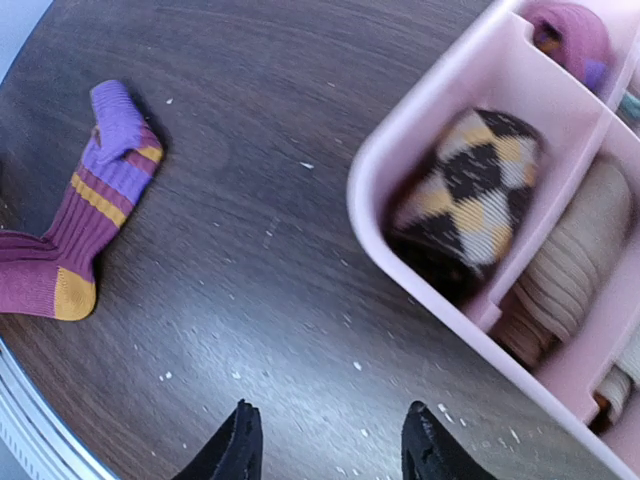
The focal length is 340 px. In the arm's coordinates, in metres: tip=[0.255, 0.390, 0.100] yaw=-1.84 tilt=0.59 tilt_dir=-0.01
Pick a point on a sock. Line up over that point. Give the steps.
Sock: at (47, 280)
Spot straight below the gripper: (357, 362)
Gap right in the picture ≈ -0.218 m
Gap up in the picture ≈ 0.043 m
Picture right, in the arm's axes = (cos(yaw), sin(yaw)) = (cos(-1.84), sin(-1.84)) = (-0.266, -0.964)
Picture up, in the arm's axes = (-sin(yaw), cos(yaw)) = (0.964, -0.266)
Move = gap right · picture right + gap up · picture up = -0.218 · (-0.266, -0.964) + 0.043 · (0.964, -0.266) = (0.099, 0.199) m
New position = tip + move = (0.255, 0.390) + (0.099, 0.199) = (0.354, 0.589) m
Distance to move = √(0.099² + 0.199²) = 0.222 m
Already lined up (within 0.02 m)? 0.222 ≥ 0.02, so no
